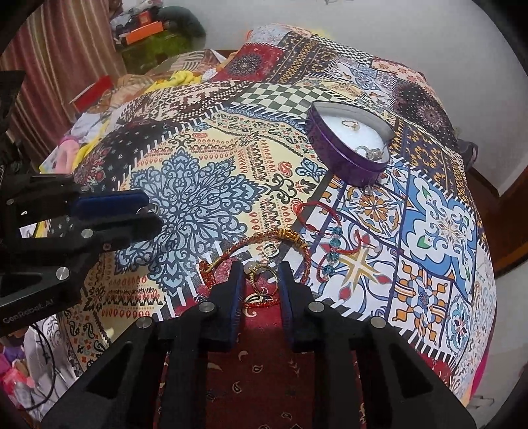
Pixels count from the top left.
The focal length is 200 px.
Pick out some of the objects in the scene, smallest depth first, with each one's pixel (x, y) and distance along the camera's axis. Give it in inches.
- blue beaded red bracelet: [326, 267]; 4.9 in
- red braided bracelet: [206, 270]; 4.9 in
- silver ring: [375, 154]; 6.3 in
- silver ring: [368, 190]; 6.7 in
- purple heart-shaped box: [334, 130]; 7.0 in
- yellow cloth: [180, 77]; 19.4 in

